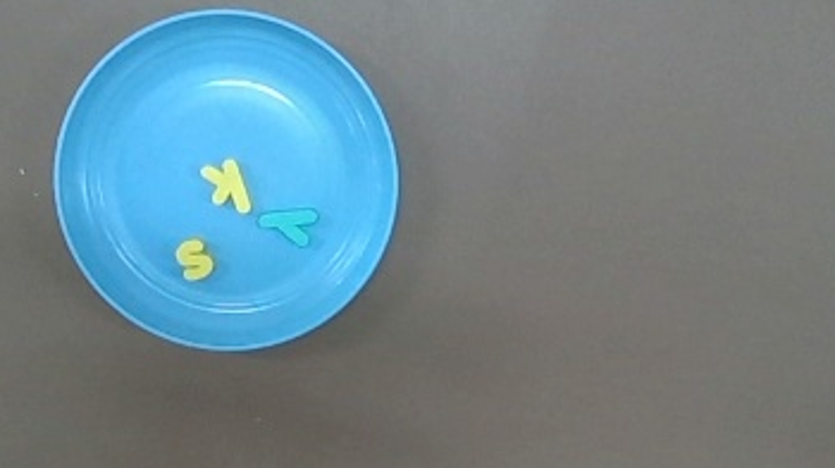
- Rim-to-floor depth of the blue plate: 2.0 cm
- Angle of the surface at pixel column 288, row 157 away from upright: 90 degrees
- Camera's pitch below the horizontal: 78 degrees
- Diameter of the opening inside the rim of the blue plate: 18.6 cm
